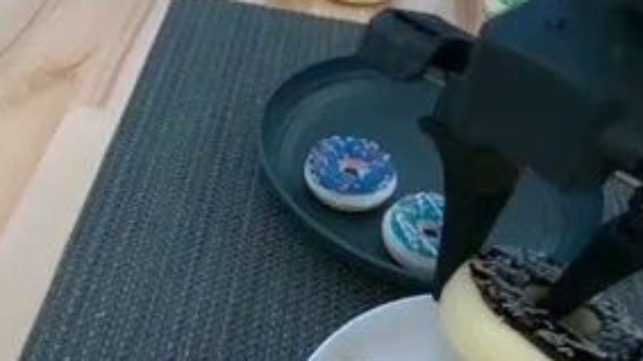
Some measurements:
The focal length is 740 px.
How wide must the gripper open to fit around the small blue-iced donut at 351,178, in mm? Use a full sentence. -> Edge to edge, the small blue-iced donut at 351,178 spans 50mm.
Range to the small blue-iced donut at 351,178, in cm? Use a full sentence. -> The small blue-iced donut at 351,178 appears at a camera distance of 39.2cm.
